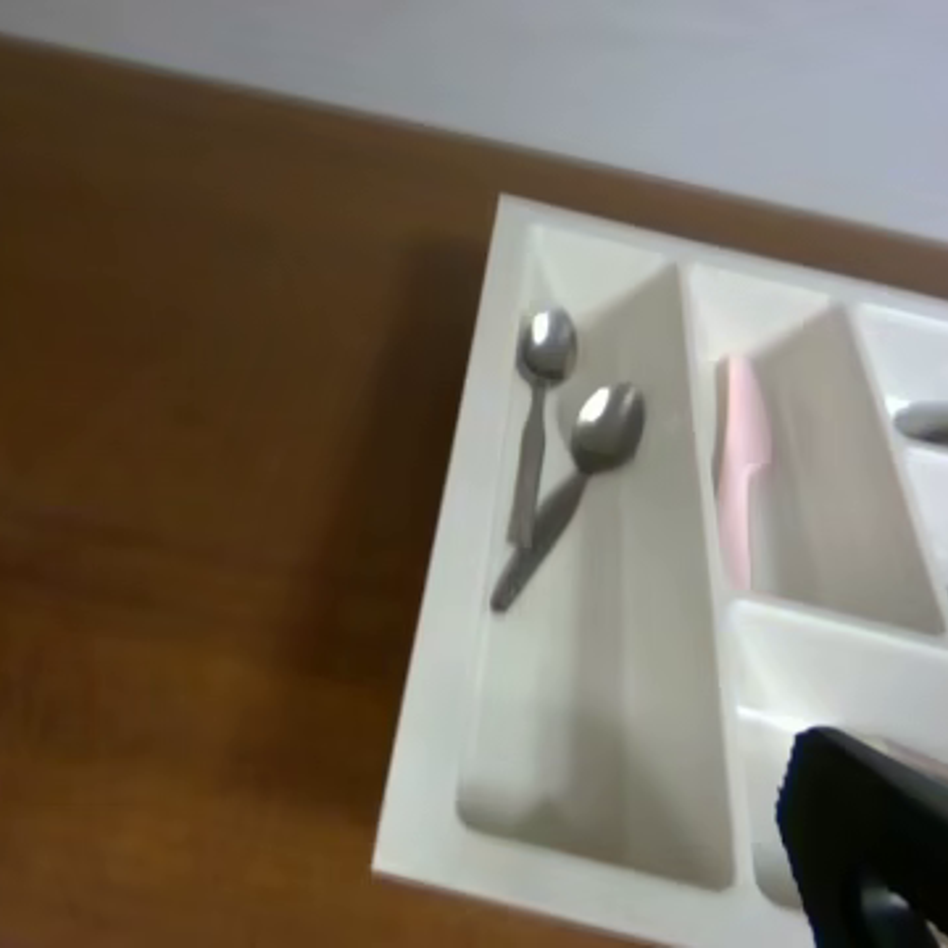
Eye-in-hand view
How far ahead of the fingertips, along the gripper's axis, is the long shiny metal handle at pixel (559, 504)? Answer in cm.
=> Close to 24.3 cm.
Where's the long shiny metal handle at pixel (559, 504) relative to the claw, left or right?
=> The answer is right.
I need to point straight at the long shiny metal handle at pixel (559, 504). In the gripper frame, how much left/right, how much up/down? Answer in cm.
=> The gripper should go 7.3 cm to the right and 9.5 cm down.
